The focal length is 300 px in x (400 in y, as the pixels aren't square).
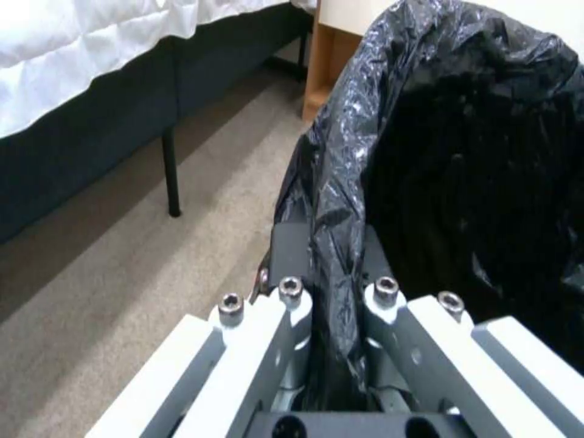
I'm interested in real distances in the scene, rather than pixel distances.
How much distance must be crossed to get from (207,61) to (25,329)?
49.2cm

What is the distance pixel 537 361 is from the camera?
0.222ft

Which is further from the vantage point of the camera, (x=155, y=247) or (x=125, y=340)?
(x=155, y=247)

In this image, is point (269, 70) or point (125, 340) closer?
point (125, 340)

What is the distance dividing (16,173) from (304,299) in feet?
1.338

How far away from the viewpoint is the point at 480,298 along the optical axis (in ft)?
0.726

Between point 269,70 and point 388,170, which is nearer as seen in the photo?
point 388,170

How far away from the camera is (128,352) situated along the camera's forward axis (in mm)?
496

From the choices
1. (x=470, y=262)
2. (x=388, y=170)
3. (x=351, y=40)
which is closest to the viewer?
(x=388, y=170)

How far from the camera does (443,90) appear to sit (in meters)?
0.158

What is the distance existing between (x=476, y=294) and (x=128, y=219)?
27.14 inches

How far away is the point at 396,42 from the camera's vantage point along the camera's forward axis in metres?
0.131

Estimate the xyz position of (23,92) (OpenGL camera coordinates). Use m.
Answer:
(-0.248, 0.087, -0.275)

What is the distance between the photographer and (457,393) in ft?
0.208

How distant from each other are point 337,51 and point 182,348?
54.55 inches

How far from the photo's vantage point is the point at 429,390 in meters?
0.073

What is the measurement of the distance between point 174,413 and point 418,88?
5.88 inches

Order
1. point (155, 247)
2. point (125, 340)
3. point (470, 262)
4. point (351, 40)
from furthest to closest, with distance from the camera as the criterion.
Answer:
point (351, 40) → point (155, 247) → point (125, 340) → point (470, 262)

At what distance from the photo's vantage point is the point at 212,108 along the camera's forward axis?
43.23 inches

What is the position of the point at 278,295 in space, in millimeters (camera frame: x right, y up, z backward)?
(-4, -18, -92)

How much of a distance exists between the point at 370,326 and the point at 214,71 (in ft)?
2.246

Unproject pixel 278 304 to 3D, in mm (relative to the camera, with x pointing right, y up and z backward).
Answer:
(-4, -19, -86)

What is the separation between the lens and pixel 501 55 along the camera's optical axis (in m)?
0.147
